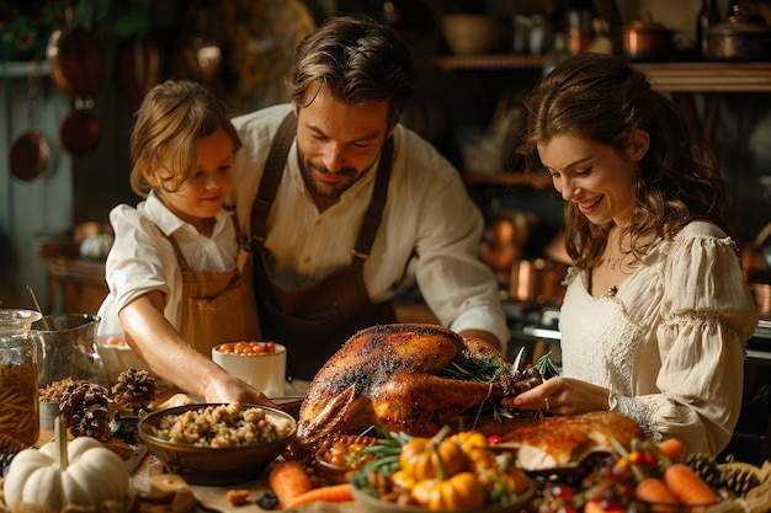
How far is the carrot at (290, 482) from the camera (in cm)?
177.2
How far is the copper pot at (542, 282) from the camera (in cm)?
447.7
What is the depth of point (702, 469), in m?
1.680
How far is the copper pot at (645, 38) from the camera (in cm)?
376.4
